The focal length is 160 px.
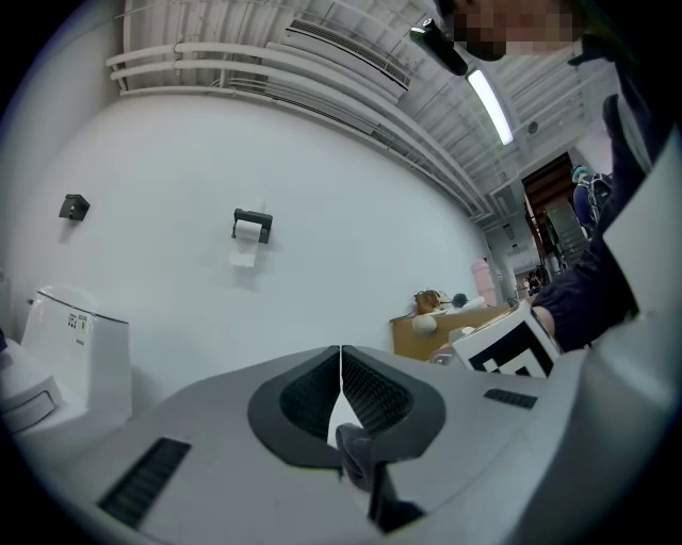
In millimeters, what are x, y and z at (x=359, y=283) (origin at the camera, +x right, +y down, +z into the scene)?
(107, 72, 887)

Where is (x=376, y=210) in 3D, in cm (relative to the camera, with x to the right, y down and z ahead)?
(28.4, -47.6, 119.8)

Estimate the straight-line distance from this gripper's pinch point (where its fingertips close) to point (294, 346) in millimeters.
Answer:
608

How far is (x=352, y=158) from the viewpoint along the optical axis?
1324 millimetres

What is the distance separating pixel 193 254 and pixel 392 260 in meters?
1.125

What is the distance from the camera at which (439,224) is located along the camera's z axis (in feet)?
5.775

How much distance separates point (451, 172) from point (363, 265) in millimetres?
2427

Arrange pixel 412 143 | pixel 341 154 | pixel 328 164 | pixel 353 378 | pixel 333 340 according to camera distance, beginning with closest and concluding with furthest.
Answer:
1. pixel 353 378
2. pixel 333 340
3. pixel 328 164
4. pixel 341 154
5. pixel 412 143

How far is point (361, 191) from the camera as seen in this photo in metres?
1.197

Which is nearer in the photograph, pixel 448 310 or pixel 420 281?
pixel 448 310

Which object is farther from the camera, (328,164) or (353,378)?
(328,164)

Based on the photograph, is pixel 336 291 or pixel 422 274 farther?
pixel 422 274

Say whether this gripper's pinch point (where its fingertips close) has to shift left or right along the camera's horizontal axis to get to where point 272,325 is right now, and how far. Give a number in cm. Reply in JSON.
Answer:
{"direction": "left", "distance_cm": 28.5}

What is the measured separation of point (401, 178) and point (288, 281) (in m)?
1.762

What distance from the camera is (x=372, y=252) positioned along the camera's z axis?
101.5 centimetres

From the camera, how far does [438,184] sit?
2261 mm

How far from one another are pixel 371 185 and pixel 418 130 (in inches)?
45.15

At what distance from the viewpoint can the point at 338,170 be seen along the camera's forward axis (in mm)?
1148

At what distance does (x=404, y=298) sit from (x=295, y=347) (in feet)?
2.461

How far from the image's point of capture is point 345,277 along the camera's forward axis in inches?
33.70

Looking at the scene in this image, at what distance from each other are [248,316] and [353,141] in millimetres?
1915

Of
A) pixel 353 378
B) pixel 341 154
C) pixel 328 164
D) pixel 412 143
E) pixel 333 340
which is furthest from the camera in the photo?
pixel 412 143

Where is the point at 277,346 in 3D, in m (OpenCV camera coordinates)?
(-0.253, 0.307, 0.591)

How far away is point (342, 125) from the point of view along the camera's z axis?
1.401 m

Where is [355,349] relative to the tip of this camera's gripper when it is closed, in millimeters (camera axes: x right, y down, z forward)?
(2, -2, -12)

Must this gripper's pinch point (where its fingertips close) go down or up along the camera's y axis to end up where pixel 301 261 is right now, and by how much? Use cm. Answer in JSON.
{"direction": "up", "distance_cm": 10.0}

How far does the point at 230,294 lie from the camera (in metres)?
0.569
